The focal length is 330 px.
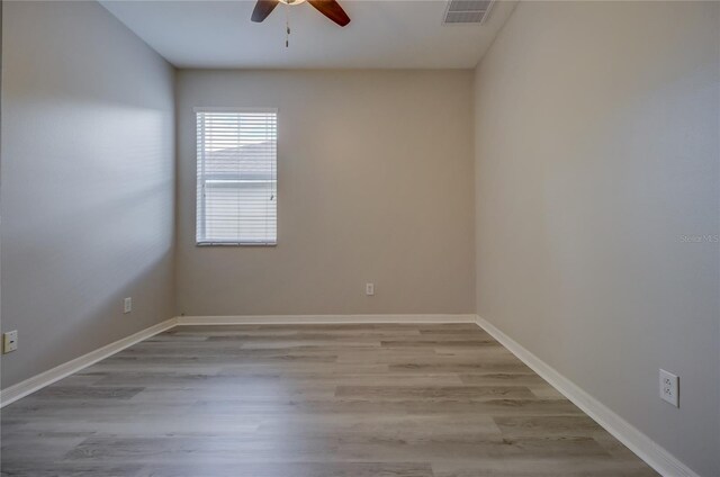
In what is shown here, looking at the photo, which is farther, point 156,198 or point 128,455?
point 156,198

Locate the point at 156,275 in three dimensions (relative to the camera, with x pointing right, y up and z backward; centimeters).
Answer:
(-195, -35, -313)

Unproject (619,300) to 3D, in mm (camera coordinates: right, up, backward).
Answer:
(1182, -285, -1484)

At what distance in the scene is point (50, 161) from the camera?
2.04 m

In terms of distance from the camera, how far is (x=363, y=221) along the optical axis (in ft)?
11.3

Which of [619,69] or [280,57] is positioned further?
[280,57]

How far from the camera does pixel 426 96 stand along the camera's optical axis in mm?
3424

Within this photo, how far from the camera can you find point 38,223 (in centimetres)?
197

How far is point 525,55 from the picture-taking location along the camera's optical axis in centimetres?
234

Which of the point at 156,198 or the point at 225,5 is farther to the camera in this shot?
the point at 156,198

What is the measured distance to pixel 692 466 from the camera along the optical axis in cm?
115

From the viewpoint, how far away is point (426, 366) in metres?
2.28

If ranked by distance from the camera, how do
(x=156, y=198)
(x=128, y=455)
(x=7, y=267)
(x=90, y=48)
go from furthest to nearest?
1. (x=156, y=198)
2. (x=90, y=48)
3. (x=7, y=267)
4. (x=128, y=455)

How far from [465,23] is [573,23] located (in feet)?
3.50

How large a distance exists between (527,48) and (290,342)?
115 inches

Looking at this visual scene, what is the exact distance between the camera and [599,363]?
5.32ft

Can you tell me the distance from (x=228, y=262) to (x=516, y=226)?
277 centimetres

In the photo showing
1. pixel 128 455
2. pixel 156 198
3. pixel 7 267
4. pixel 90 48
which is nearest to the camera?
pixel 128 455

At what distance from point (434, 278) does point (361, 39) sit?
2.38 m

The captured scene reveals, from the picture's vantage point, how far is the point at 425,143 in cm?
342

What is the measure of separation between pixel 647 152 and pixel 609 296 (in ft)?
2.18

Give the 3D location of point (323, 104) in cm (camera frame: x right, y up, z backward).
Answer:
(-38, 141, -342)

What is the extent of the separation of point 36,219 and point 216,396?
152 centimetres
